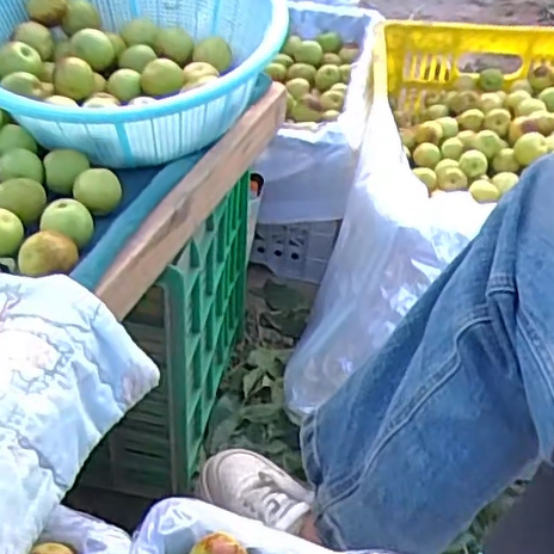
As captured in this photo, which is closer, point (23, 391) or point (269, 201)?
point (23, 391)

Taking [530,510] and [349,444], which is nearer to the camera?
[530,510]

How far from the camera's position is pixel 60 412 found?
409 millimetres

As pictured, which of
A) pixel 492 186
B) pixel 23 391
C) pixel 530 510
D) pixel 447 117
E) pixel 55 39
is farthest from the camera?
pixel 447 117

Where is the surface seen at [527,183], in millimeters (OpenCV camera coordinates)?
(172, -65, 512)

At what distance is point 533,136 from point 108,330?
681 mm

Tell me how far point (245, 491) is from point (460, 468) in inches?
9.51

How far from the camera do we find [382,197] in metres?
0.726

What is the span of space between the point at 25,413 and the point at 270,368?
518 mm

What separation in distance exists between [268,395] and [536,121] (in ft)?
1.699

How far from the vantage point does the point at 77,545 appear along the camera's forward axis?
49.0cm

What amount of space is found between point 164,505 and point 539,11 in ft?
5.899

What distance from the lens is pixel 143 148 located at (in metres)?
0.584

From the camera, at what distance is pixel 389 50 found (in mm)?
1113

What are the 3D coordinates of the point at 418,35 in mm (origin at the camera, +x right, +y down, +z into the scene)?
(209, -357, 1091)

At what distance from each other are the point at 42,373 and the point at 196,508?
158mm

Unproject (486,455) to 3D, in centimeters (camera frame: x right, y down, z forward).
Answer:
(14.9, 12.7, 53.0)

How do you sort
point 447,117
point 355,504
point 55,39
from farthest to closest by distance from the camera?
point 447,117 > point 55,39 > point 355,504

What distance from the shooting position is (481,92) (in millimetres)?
1068

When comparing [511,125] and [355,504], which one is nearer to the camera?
[355,504]

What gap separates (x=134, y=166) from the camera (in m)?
0.602

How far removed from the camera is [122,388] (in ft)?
1.475

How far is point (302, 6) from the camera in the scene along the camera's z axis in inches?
47.77
